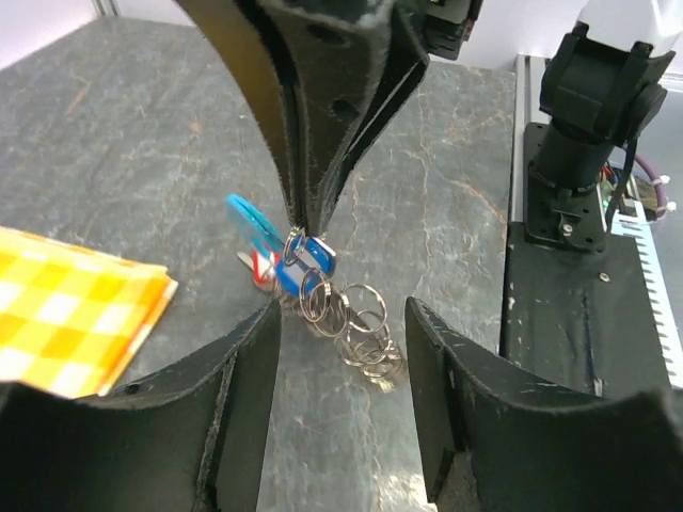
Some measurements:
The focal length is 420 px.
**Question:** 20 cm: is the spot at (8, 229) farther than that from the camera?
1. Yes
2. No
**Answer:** 1. Yes

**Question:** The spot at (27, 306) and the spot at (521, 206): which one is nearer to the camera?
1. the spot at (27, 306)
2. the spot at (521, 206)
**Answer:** 1. the spot at (27, 306)

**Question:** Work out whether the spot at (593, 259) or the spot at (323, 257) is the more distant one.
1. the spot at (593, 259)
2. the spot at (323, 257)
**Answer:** 1. the spot at (593, 259)

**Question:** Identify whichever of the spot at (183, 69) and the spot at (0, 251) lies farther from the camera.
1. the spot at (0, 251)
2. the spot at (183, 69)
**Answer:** 2. the spot at (183, 69)

